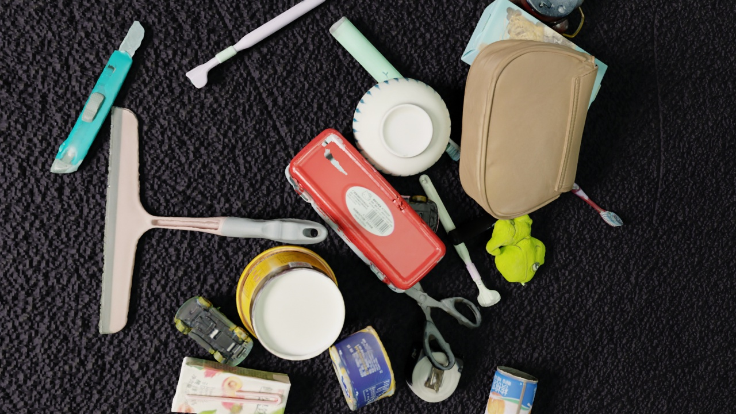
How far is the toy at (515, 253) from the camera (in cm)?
67.3
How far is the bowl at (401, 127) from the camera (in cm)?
60.7
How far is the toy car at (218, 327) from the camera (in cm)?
59.0
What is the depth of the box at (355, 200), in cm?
60.4
